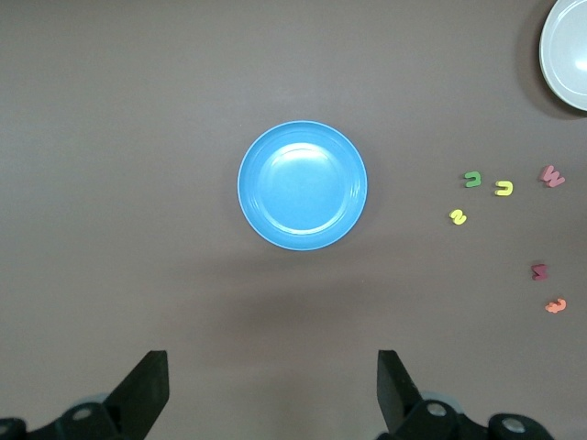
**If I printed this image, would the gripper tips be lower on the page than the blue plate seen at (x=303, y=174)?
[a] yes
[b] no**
a

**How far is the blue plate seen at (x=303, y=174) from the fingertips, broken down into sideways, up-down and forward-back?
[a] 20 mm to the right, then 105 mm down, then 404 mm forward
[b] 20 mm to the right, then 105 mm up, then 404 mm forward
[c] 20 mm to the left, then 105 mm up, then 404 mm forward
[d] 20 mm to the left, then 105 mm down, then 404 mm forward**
b

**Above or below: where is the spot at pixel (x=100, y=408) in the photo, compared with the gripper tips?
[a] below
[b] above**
a

